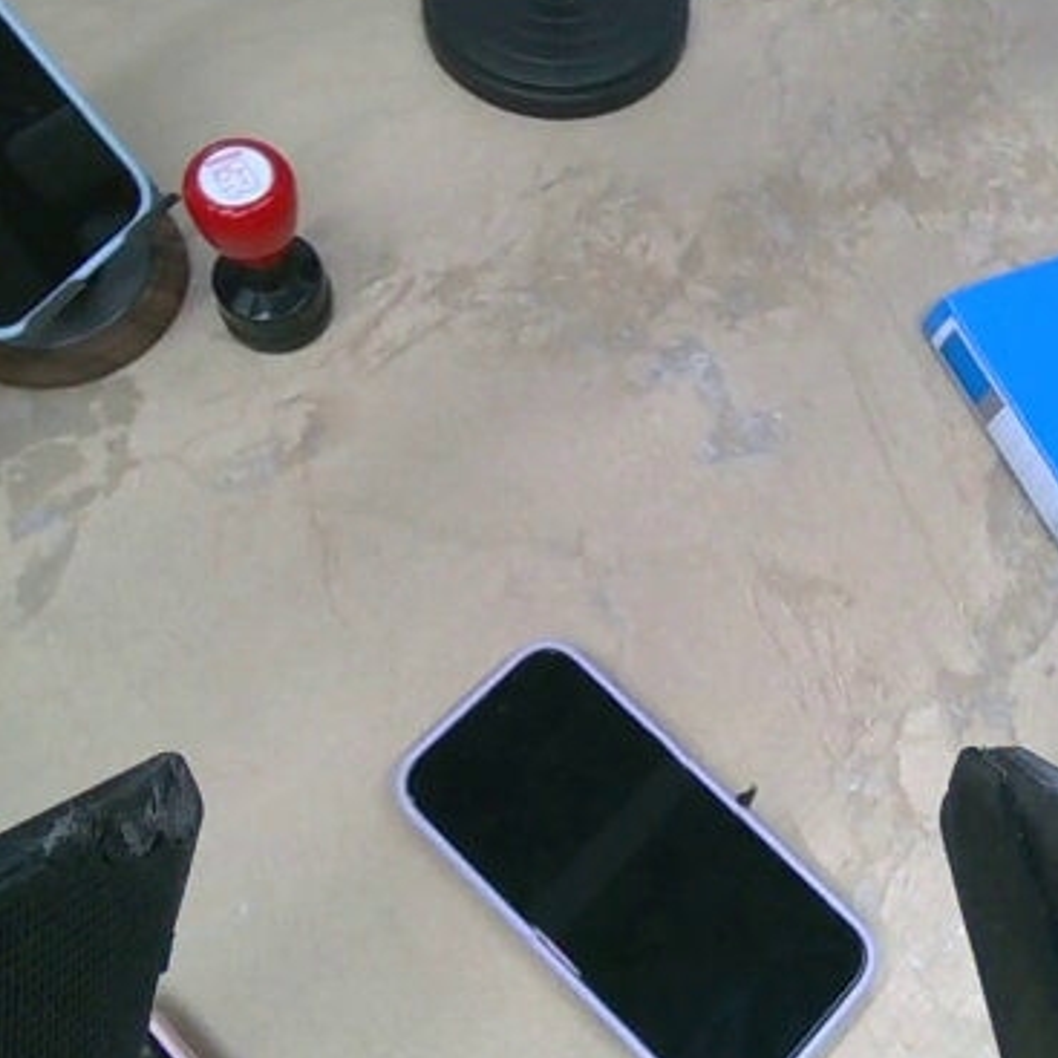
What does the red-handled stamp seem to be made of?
It seems to be made of glossy plastic.
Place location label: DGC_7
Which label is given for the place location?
DGC_7
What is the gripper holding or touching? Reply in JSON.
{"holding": null, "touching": null}
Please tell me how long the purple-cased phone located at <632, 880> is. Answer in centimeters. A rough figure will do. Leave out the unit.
15
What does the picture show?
A robot gripper's view of a mottled beige surface with a phone in a pale purple case, a red and black stamp, another phone on a round stand, a blue binder-like object and a round black base.
